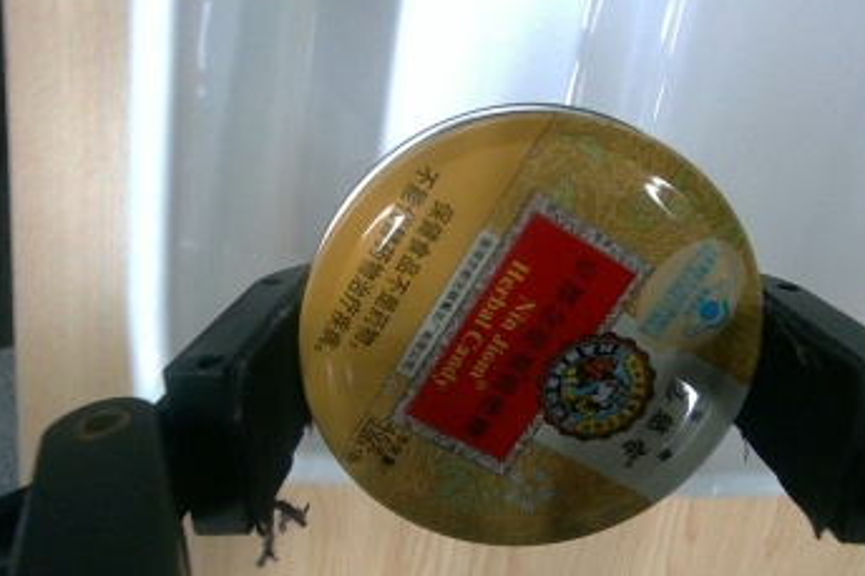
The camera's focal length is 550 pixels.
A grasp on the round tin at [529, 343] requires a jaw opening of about 6 cm.
